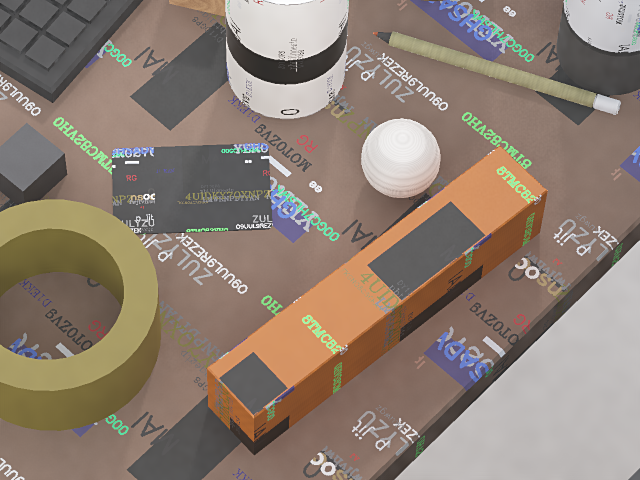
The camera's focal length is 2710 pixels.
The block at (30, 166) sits 1.46m from the camera.
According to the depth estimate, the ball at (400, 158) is 1.44m from the camera.
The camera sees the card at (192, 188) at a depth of 1.48m.
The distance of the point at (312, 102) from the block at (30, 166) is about 0.16m.
